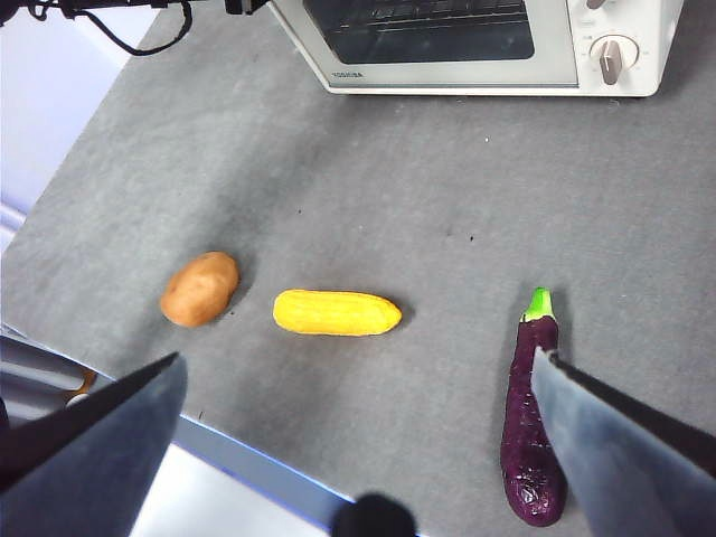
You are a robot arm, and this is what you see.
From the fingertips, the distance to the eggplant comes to 26.1 cm.
